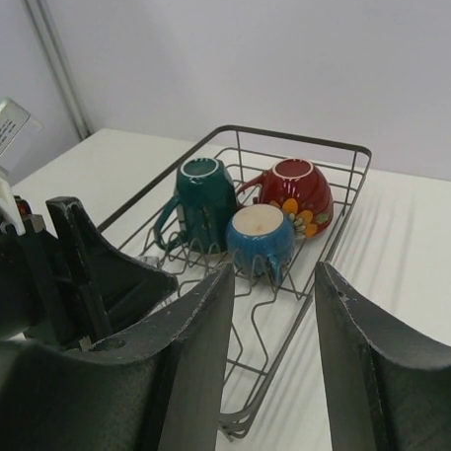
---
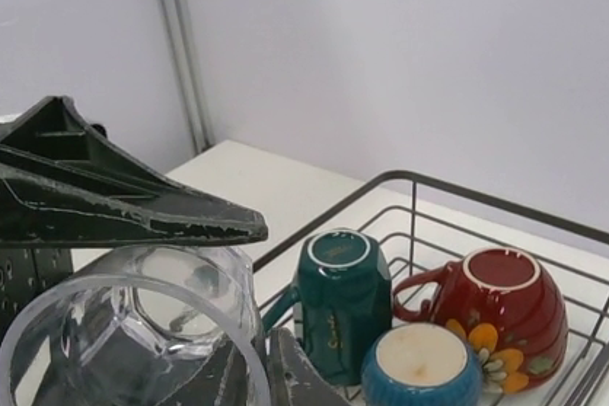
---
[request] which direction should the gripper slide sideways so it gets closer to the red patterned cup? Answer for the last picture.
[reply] right
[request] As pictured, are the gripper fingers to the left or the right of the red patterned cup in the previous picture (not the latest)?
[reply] left
